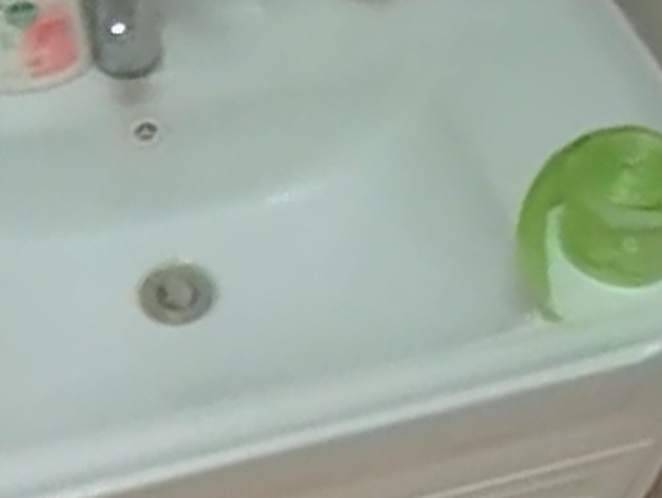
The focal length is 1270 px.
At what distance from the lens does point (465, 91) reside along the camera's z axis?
1.092 m

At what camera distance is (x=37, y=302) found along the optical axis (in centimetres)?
99.4

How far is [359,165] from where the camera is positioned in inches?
43.15

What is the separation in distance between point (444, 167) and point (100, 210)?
0.968 ft

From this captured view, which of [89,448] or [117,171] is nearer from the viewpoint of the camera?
[89,448]

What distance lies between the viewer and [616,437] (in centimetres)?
102.7

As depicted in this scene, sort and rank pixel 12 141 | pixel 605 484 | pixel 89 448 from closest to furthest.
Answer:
pixel 89 448 → pixel 12 141 → pixel 605 484

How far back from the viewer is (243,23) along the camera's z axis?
1059 mm

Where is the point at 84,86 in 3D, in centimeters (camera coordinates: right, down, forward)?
(-20.1, -13.3, 102.1)

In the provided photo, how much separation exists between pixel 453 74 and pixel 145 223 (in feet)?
0.953

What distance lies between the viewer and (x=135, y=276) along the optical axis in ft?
3.508

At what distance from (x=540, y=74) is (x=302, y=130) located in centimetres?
20.5

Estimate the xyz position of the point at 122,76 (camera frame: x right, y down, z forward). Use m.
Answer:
(-0.171, -0.142, 1.032)

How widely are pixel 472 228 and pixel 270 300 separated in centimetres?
18.2

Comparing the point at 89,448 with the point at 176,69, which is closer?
the point at 89,448

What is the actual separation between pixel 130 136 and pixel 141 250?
9.8cm

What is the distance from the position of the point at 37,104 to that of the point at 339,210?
27.1cm

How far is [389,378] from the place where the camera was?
90.0cm

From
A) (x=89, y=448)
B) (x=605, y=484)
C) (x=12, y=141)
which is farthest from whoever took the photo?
(x=605, y=484)

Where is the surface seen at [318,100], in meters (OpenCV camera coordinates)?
(-0.011, -0.126, 1.086)

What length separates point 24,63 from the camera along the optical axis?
38.70 inches

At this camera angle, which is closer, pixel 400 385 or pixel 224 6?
pixel 400 385

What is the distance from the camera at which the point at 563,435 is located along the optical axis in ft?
3.255
